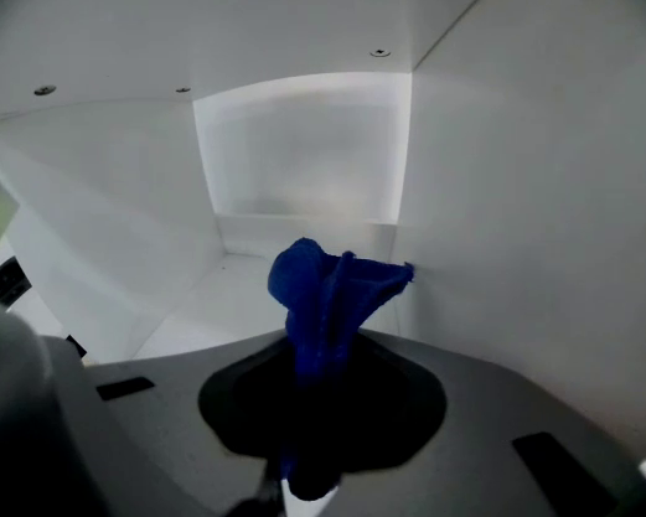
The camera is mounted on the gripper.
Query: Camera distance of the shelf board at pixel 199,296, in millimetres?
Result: Depth: 215mm.
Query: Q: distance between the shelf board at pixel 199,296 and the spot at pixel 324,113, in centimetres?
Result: 27.4cm or so.
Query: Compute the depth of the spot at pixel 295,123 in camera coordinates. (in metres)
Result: Approximately 0.196m.
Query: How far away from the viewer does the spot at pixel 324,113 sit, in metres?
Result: 0.184m or so.
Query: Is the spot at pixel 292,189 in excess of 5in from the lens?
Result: Yes
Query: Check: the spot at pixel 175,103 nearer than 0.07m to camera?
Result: No
